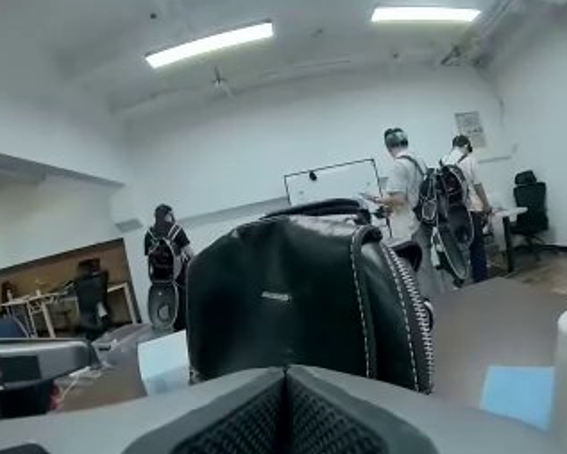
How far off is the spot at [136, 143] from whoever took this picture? Roughly 3.78 metres from the viewpoint.
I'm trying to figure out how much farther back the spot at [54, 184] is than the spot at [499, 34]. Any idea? Close to 0.92 metres.
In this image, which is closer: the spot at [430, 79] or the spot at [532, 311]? The spot at [532, 311] is in front.
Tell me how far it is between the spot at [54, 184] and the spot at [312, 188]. About 4.24 metres apart.
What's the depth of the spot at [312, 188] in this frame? I'd estimate 3.51 metres.
